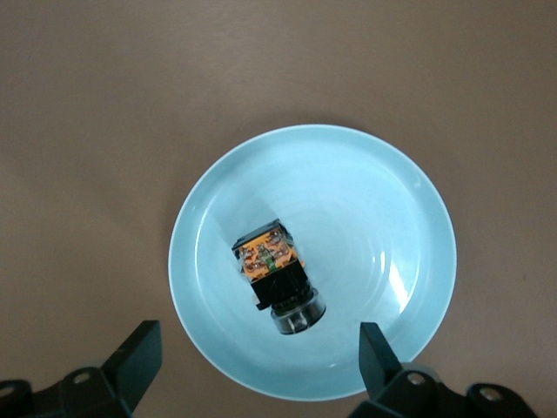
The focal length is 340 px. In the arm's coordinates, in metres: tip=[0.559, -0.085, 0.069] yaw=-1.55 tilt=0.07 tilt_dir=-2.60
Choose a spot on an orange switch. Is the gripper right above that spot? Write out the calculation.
Orange switch: at (276, 277)
Where the gripper would land: (261, 303)
Gap right in the picture ~ 0.009 m
Gap up in the picture ~ 0.017 m
Picture right, in the arm's axes = (cos(yaw), sin(yaw)) = (cos(-1.55), sin(-1.55)) = (0.021, -1.000)
Picture up, in the arm's axes = (-sin(yaw), cos(yaw)) = (1.000, 0.021)
Move = gap right * picture right + gap up * picture up = 0.009 * (0.021, -1.000) + 0.017 * (1.000, 0.021) = (0.017, -0.009) m
Goal = tip + move = (0.559, -0.085) + (0.017, -0.009) = (0.576, -0.094) m
Length of the move = sqrt(0.017**2 + (-0.009)**2) = 0.019 m
Lined up (within 0.02 m)? 0.019 < 0.02, so yes
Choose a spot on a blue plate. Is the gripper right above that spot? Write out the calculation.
Blue plate: at (384, 219)
Where the gripper would land: (261, 303)
Gap right in the picture ~ 0.083 m
Gap up in the picture ~ 0.046 m
Picture right, in the arm's axes = (cos(yaw), sin(yaw)) = (cos(-1.55), sin(-1.55)) = (0.021, -1.000)
Picture up, in the arm's axes = (-sin(yaw), cos(yaw)) = (1.000, 0.021)
Move = gap right * picture right + gap up * picture up = 0.083 * (0.021, -1.000) + 0.046 * (1.000, 0.021) = (0.048, -0.082) m
Goal = tip + move = (0.559, -0.085) + (0.048, -0.082) = (0.607, -0.167) m
Length of the move = sqrt(0.048**2 + (-0.082)**2) = 0.095 m
Lined up (within 0.02 m)? 0.095 >= 0.02, so no
